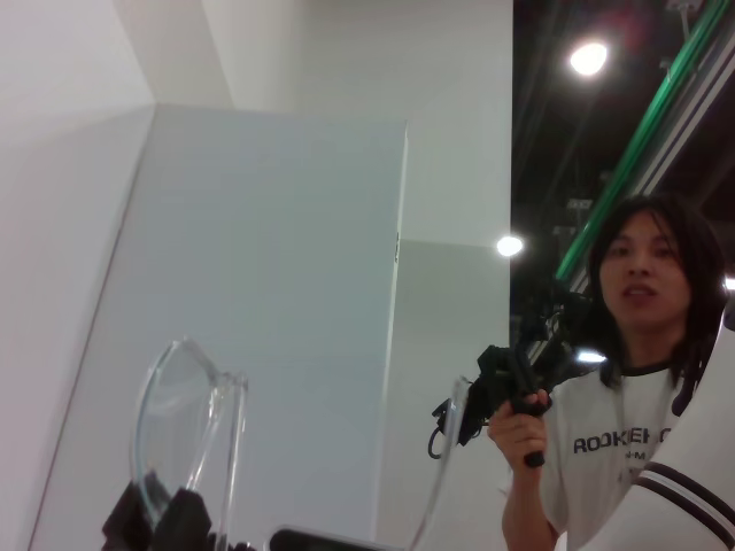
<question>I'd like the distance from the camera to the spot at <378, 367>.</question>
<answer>89 cm.</answer>
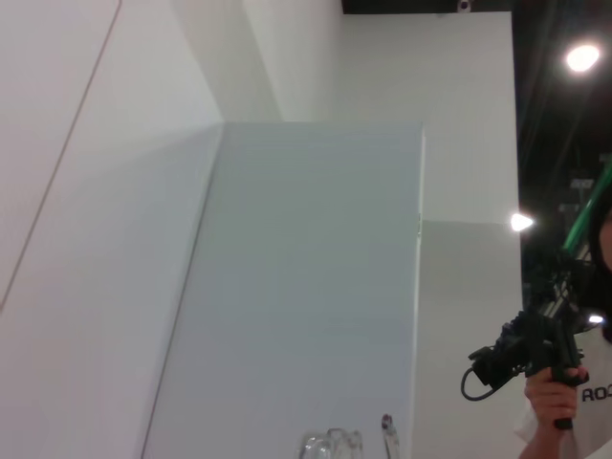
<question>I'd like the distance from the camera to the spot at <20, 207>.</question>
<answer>57 cm.</answer>
